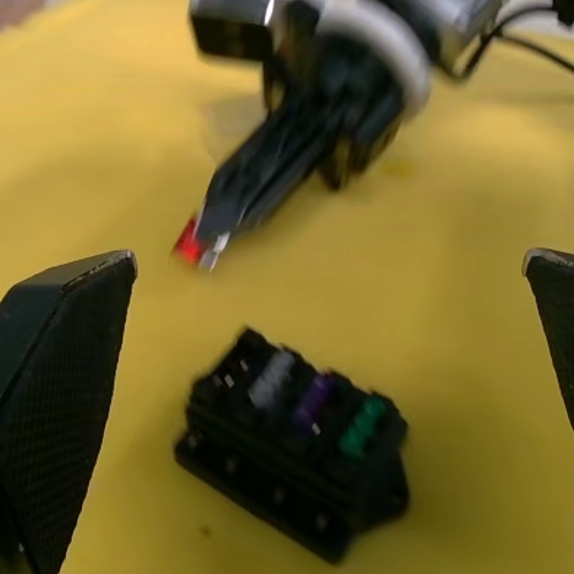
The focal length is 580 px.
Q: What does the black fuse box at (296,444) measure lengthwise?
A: 7.6 cm
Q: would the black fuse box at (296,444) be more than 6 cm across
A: no
